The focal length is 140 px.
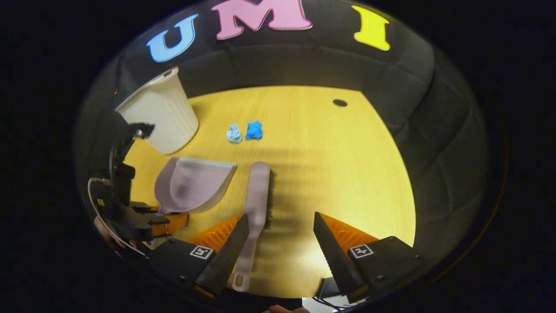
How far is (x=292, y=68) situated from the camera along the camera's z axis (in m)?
0.413

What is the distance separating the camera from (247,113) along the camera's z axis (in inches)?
14.69

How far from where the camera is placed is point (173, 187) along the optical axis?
236mm

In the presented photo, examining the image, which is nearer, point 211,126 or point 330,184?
point 330,184

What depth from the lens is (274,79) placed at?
1.529 ft

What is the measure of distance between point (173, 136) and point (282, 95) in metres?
0.369

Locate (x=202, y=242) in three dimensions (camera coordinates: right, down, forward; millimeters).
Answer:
(-61, 75, 80)

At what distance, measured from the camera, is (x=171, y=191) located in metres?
0.231

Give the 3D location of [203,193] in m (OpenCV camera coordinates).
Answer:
(-0.142, 0.072, 0.228)

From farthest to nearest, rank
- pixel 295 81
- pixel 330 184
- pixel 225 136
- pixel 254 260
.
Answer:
pixel 295 81
pixel 225 136
pixel 330 184
pixel 254 260

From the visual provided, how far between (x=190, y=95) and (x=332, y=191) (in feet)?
2.463

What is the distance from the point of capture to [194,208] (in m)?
0.190

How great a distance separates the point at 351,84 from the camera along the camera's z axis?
1.412ft

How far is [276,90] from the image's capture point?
463mm

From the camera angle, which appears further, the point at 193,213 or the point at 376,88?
the point at 376,88

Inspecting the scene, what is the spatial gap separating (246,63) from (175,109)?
13.26 inches

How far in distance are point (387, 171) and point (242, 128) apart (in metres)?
0.359
